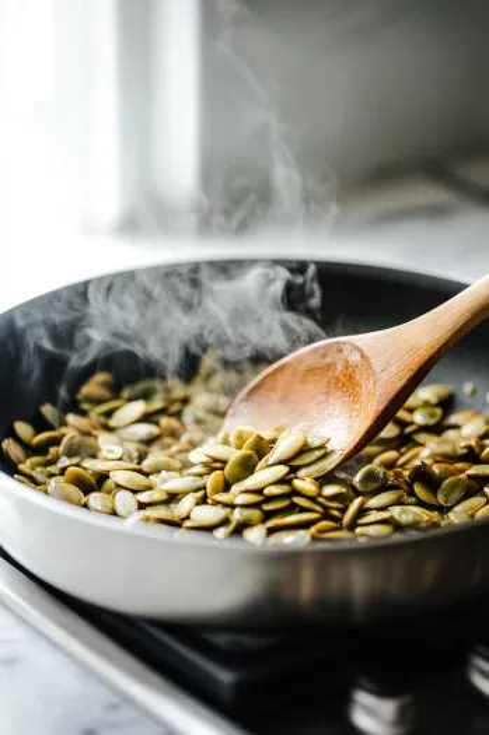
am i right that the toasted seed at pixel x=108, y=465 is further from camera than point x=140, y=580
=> yes
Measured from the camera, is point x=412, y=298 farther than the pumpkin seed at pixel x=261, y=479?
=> yes
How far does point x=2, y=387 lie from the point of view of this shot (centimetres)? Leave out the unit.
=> 38.2
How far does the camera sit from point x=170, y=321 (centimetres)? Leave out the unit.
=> 42.9
